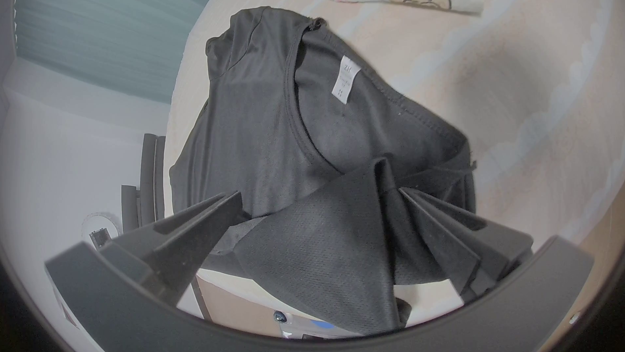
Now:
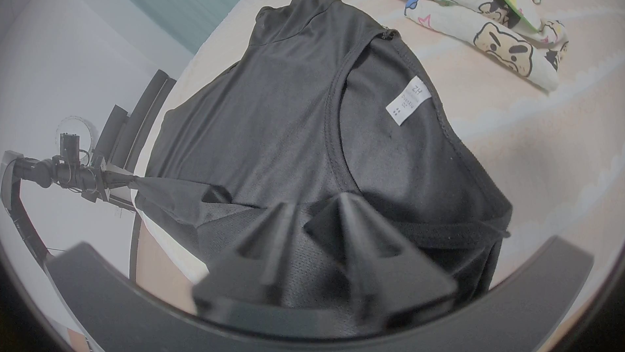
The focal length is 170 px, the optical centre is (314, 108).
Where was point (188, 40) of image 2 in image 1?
[158, 93]
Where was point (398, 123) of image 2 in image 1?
[344, 102]
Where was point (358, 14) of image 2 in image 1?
[285, 15]
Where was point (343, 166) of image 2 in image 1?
[316, 155]
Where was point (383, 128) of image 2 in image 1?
[336, 111]
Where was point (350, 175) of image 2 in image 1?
[325, 160]
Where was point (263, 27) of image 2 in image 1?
[216, 58]
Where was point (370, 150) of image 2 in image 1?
[331, 133]
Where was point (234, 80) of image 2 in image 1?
[211, 117]
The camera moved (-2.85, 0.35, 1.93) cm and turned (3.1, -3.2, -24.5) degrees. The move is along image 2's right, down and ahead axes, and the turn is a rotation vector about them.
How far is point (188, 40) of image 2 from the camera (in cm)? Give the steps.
In image 1: (158, 93)
Lens distortion: too large to triangulate
Depth by eye ≈ 195.8 cm
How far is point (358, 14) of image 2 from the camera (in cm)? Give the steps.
In image 1: (285, 15)
Lens distortion: too large to triangulate
Depth by eye ≈ 18.2 cm
